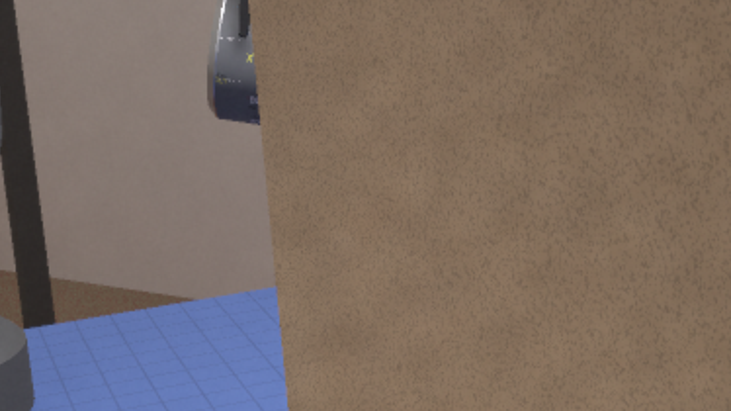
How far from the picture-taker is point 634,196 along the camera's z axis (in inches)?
11.13

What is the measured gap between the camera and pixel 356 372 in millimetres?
439

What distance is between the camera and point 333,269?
44.3cm

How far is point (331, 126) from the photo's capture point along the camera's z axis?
0.42 meters

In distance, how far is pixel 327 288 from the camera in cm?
45.0

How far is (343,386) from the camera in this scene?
0.45 metres

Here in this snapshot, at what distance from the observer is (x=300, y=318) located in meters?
0.48

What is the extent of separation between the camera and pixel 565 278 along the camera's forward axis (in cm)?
31.3
